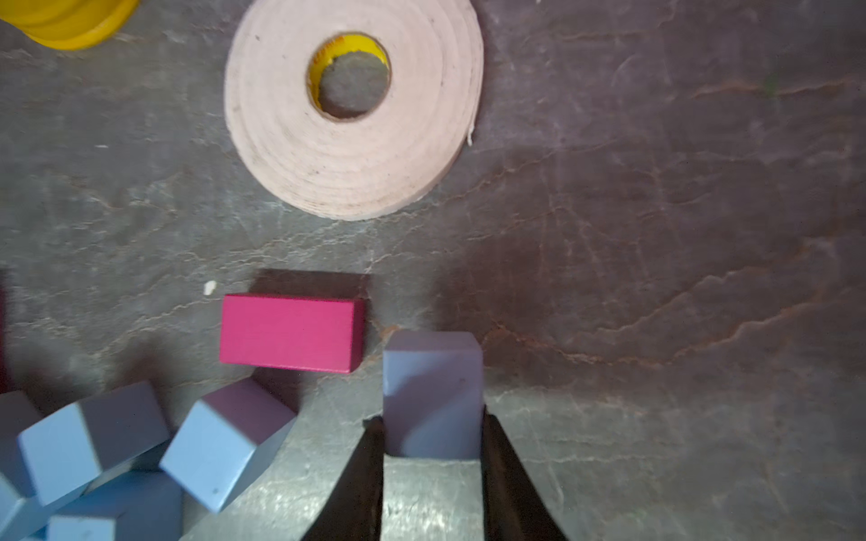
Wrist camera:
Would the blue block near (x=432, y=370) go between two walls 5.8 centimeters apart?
yep
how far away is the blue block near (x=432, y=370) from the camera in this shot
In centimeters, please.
I'd say 9.0 centimeters.
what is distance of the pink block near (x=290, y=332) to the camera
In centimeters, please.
Somewhere near 13.0 centimeters.
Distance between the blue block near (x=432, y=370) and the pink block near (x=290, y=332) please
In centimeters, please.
About 7.2 centimeters.
